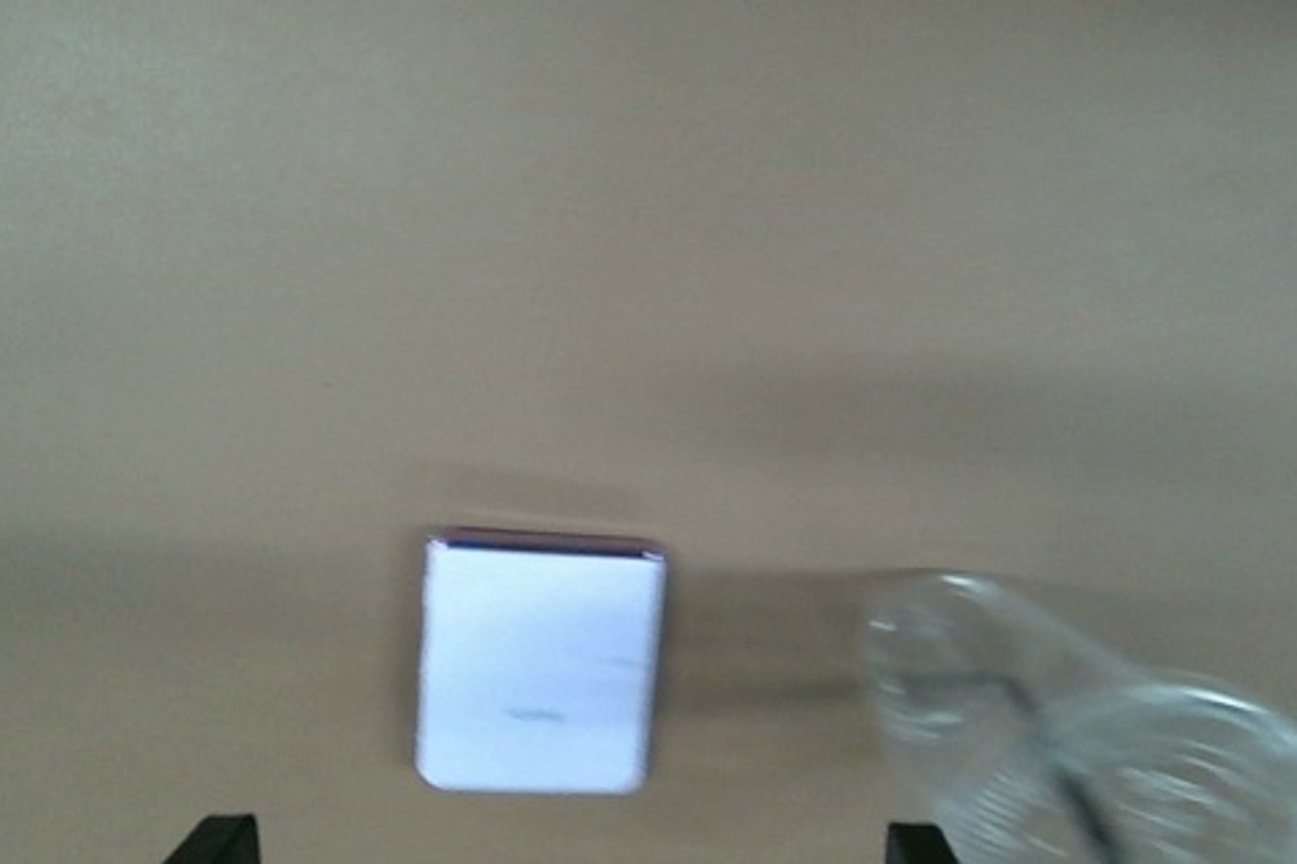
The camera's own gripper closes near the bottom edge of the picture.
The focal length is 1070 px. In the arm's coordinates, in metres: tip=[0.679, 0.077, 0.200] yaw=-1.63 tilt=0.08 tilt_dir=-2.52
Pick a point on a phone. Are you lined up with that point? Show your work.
Phone: at (541, 624)
Where the gripper would land: (587, 537)
Error right in the image ≈ -0.016 m
Error up in the image ≈ -0.027 m
Image right, in the arm's axes = (cos(yaw), sin(yaw)) = (cos(-1.63), sin(-1.63)) = (-0.059, -0.998)
Image up, in the arm's axes = (-sin(yaw), cos(yaw)) = (0.998, -0.059)
Move = error right × image right + error up × image up = -0.016 × (-0.059, -0.998) + (-0.027) × (0.998, -0.059) = (-0.026, 0.018) m
New position = tip + move = (0.679, 0.077) + (-0.026, 0.018) = (0.653, 0.095) m
Length of the move = √((-0.026)² + 0.018²) = 0.032 m
Lined up (within 0.02 m)? 0.032 ≥ 0.02, so no
